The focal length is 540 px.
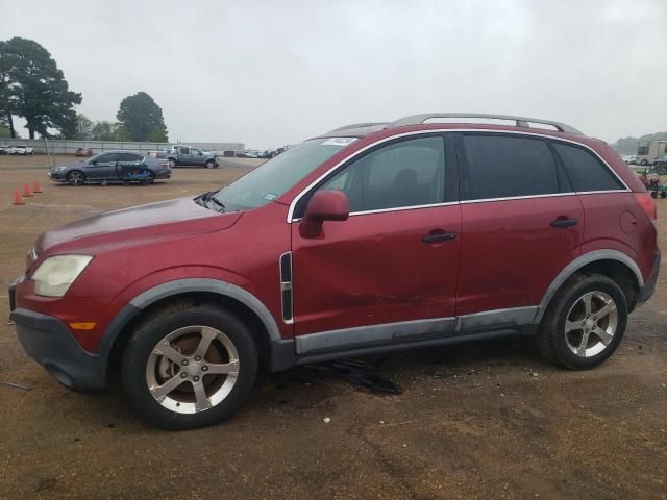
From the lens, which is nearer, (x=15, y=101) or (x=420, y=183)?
(x=420, y=183)

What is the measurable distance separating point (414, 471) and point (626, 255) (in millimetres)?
2462

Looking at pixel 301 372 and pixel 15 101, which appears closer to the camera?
pixel 301 372

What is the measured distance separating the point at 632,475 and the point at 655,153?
5959 centimetres

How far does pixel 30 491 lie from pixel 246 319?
52.4 inches

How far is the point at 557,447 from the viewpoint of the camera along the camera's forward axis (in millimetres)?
3018

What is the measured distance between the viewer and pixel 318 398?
139 inches

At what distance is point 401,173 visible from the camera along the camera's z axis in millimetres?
3508

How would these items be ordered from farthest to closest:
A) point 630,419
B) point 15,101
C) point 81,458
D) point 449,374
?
point 15,101 → point 449,374 → point 630,419 → point 81,458

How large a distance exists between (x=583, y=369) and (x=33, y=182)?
2538 centimetres

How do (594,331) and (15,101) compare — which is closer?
(594,331)

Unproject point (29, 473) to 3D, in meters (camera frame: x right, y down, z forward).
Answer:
(-1.50, 1.10, 2.65)

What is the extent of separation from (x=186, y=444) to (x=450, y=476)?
1426 mm

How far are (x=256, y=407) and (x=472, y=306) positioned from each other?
1565mm

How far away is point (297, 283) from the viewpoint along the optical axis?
3.13 metres

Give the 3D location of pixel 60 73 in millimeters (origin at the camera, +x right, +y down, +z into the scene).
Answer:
(-38253, -24795, 75500)

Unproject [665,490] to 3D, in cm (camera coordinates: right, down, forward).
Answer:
(164, 118, 265)

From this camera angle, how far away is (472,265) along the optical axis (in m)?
3.54

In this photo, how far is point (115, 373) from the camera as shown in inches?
125

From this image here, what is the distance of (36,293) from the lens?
2.93 metres

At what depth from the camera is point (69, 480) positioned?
261 cm

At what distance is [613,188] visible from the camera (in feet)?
13.3

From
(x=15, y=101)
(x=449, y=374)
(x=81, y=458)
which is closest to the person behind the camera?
(x=81, y=458)
